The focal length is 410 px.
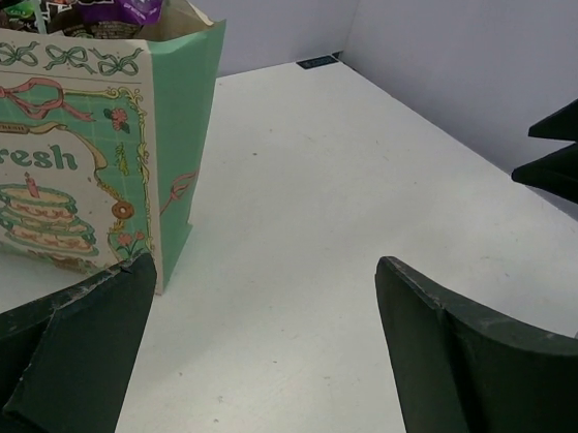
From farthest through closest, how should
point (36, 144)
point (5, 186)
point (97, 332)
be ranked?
point (5, 186), point (36, 144), point (97, 332)

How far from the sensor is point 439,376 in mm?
92

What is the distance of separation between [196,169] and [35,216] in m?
0.155

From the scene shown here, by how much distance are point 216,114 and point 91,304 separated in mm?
628

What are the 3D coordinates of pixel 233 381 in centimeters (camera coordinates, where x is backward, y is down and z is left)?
(-39.4, 16.2, 5.5)

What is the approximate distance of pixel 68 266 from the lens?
16.82 inches

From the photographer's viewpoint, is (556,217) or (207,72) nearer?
(207,72)

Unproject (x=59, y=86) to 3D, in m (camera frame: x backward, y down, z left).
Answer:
(-0.280, -0.092, 0.162)

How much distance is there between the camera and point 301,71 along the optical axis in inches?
33.86

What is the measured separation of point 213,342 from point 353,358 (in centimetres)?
15.0

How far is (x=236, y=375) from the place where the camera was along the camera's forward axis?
15.68 inches

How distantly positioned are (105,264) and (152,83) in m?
0.210

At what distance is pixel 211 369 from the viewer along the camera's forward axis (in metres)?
0.397

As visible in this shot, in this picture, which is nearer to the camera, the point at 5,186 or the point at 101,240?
the point at 5,186

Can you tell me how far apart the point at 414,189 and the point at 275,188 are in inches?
9.14

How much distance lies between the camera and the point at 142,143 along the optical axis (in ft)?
1.041

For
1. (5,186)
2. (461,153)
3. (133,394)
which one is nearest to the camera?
(5,186)

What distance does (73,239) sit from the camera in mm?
385

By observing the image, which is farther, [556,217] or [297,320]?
[556,217]

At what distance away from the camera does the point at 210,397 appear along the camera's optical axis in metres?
0.379

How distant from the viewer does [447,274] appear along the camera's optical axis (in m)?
0.550

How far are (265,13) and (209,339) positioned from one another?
0.615 m

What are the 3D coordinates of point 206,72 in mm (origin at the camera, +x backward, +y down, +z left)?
(-346, -123, 71)
